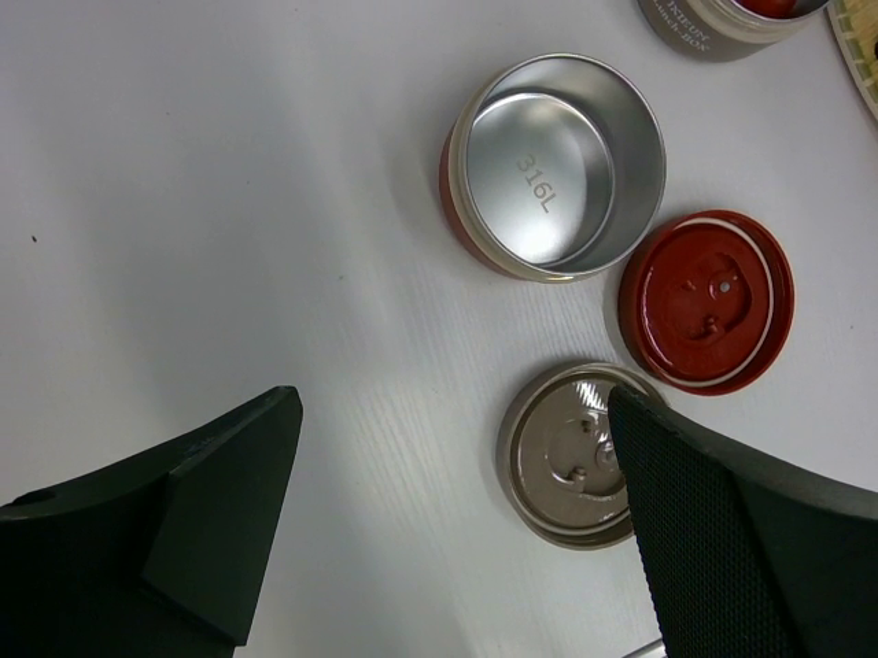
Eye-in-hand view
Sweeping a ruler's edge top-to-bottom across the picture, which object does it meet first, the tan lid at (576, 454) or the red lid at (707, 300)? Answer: The red lid.
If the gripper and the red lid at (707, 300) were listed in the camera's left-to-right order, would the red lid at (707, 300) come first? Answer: No.
